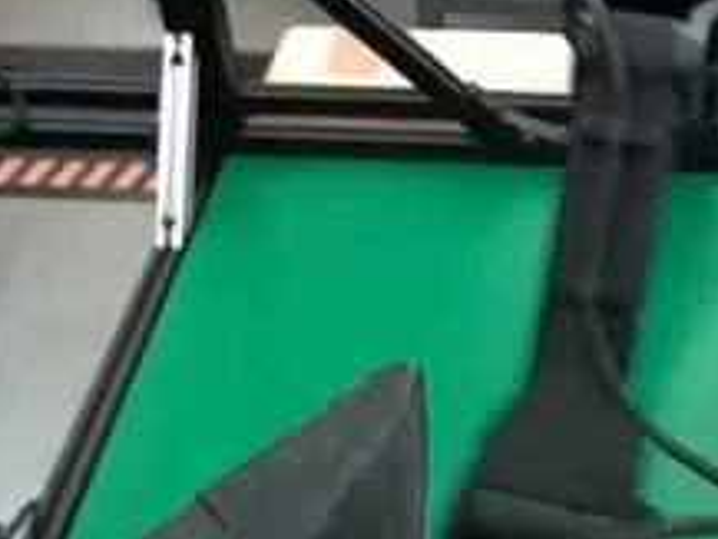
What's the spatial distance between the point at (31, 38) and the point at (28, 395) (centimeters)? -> approximately 132.9 cm
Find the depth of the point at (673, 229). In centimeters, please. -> approximately 76.0 cm
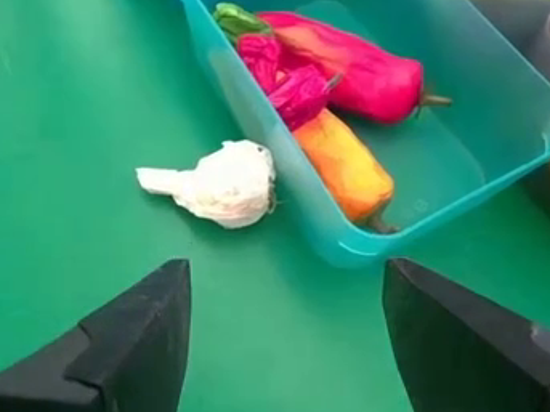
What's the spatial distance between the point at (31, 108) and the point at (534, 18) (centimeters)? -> approximately 27.0 cm
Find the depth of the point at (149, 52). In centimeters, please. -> approximately 31.8 cm
